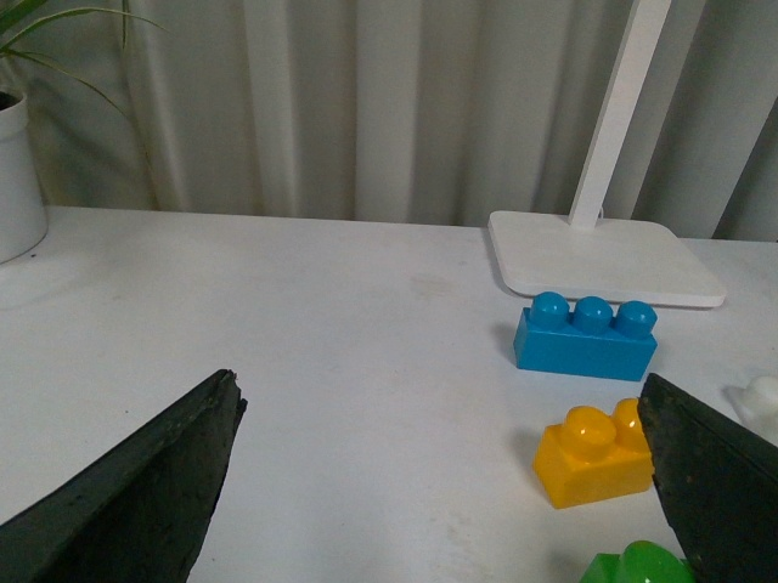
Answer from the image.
Operator question: how far should I jog the arm left/right and up/down to center on the yellow block at column 592, row 458?
Options: left 98 mm, up 134 mm | right 98 mm, up 134 mm | left 98 mm, down 134 mm | right 98 mm, down 134 mm
right 98 mm, down 134 mm

would 69 mm of forward travel leave the gripper short of the yellow block at column 592, row 458
Options: Yes | No
Yes

